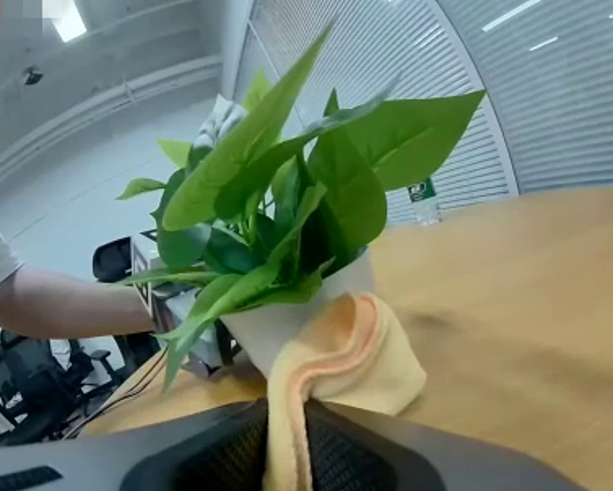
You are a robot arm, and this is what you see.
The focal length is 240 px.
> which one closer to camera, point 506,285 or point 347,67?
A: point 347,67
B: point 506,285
B: point 506,285
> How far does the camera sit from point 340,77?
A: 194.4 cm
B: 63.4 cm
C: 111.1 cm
C: 111.1 cm
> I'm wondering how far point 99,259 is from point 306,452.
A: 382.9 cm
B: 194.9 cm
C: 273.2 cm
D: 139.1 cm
D: 139.1 cm
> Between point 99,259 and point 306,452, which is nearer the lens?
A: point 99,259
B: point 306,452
B: point 306,452
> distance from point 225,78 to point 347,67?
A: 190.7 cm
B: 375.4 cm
A: 190.7 cm
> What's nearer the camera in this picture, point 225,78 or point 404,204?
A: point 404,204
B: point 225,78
A: point 404,204
